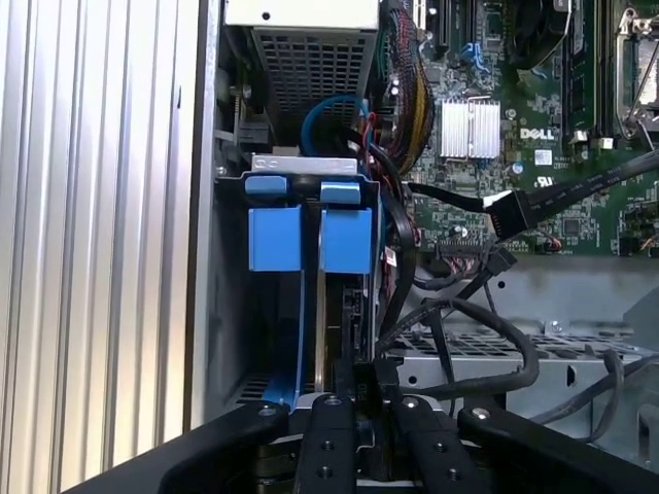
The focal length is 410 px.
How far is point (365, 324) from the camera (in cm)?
17.6
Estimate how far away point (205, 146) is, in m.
0.16
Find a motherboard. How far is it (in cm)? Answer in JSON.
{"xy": [559, 133], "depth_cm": 30.8}
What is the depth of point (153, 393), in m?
0.32
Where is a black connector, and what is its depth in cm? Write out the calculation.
Location: (511, 213)
Edge pixels: (492, 222), (530, 207)
Apparent size = √((530 - 492)² + (222 - 207)²) = 41 px
Actual size ≈ 1.3 cm
Distance from the camera = focal length · actual size / apparent size = 410 · 1.3 / 41 = 13.0 cm
